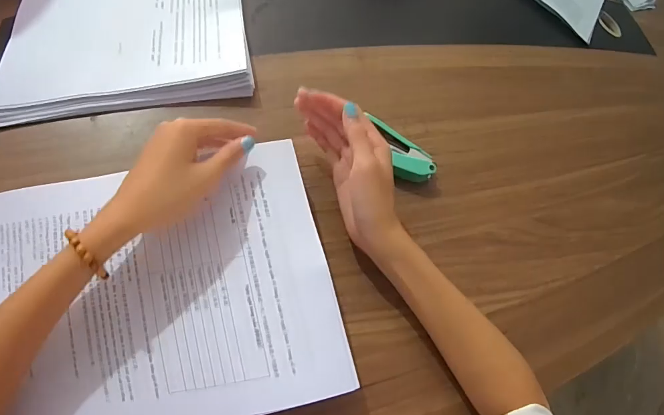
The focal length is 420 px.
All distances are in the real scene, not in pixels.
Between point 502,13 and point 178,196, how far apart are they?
557 mm

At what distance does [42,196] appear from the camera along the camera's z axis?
0.288 meters

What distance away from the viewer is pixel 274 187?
13.14 inches

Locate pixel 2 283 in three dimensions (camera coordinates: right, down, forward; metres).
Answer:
(-0.266, 0.070, 0.257)

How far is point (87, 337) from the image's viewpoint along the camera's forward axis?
0.867 feet

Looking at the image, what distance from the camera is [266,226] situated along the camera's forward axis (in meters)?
0.323

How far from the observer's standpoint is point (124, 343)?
10.64 inches

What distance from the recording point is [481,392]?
0.317m

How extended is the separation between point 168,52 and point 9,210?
235 millimetres

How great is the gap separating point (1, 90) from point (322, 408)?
0.467 meters

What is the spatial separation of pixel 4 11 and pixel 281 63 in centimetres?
40.7

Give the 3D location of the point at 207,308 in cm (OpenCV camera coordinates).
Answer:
(-9.1, 7.7, 29.3)

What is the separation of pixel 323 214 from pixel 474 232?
15.6cm

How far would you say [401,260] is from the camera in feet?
1.093

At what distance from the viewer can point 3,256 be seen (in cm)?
26.4

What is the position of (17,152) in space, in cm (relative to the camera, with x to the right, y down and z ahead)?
(-33.0, -5.5, 34.3)

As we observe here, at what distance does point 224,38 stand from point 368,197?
243mm

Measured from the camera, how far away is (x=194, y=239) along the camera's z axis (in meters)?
0.309
